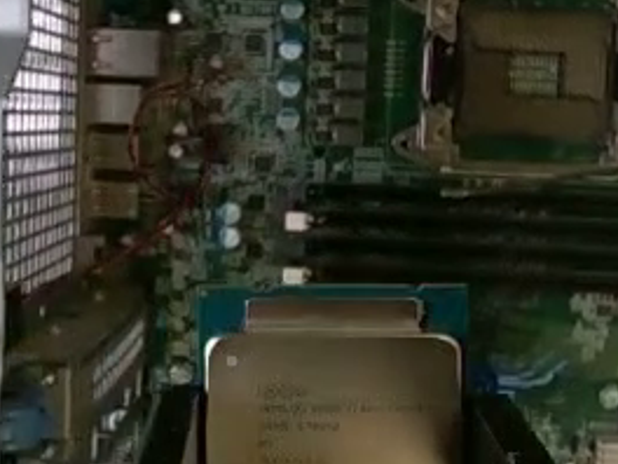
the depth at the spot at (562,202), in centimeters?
35.5

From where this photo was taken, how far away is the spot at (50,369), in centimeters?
24.5

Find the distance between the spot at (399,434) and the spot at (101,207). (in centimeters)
22.8

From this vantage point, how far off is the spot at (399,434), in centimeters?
13.7

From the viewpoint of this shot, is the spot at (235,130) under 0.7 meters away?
Yes

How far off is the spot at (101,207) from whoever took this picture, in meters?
0.343

